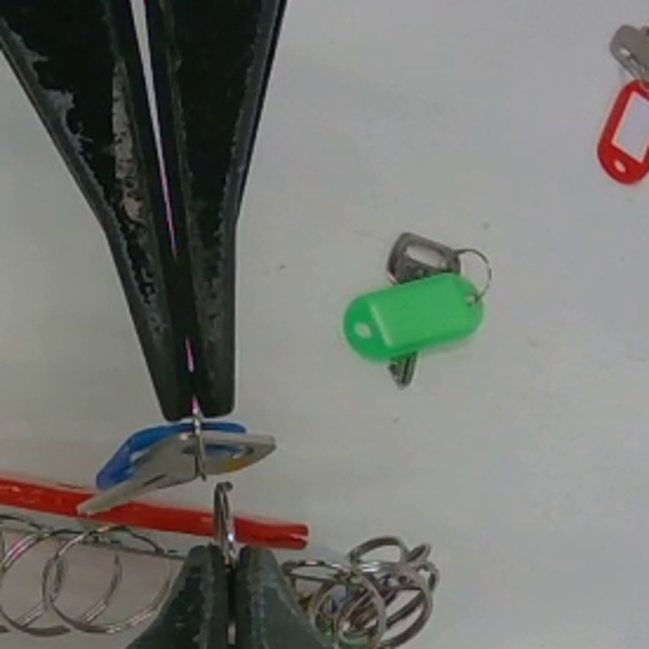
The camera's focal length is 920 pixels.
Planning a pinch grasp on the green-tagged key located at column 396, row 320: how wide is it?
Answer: 2.2 centimetres
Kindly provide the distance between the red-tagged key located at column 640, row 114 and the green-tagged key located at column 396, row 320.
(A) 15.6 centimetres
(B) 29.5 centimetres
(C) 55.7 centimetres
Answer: A
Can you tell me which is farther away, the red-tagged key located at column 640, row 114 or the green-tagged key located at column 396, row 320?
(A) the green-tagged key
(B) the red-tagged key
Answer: B
